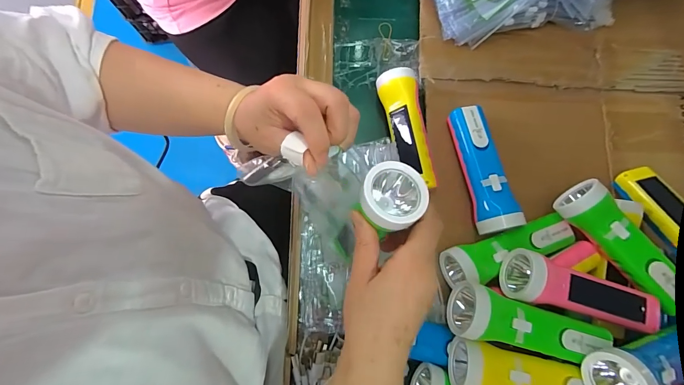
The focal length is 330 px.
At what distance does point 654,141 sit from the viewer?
45.9 centimetres

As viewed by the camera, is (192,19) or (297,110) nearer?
(297,110)

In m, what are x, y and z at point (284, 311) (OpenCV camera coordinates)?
(-0.078, 0.162, 0.451)

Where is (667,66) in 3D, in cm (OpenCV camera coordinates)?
(46.1, -17.9, 47.1)

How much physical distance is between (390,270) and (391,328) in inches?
1.68

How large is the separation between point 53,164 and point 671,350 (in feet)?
1.822

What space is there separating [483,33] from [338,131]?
332 millimetres

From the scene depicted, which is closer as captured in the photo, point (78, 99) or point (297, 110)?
point (297, 110)

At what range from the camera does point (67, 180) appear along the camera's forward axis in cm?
22.1

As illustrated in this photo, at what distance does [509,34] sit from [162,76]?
0.455 metres

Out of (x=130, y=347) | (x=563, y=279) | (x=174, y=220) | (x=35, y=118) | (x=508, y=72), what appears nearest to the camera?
(x=130, y=347)

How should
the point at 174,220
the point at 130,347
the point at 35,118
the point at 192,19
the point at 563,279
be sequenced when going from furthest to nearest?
the point at 192,19 → the point at 563,279 → the point at 174,220 → the point at 35,118 → the point at 130,347

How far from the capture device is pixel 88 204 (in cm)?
22.5

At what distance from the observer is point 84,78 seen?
30.6 cm

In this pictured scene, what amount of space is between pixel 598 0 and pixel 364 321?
534 mm

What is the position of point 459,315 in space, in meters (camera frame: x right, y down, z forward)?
(0.119, 0.124, 0.336)

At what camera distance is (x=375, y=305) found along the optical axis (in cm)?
25.7

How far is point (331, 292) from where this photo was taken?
0.420 meters

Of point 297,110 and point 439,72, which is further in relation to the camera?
point 439,72

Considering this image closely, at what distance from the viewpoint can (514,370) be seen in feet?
1.064

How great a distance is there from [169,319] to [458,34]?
1.555 feet

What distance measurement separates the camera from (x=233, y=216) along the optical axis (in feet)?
1.556

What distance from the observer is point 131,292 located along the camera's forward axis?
226 millimetres
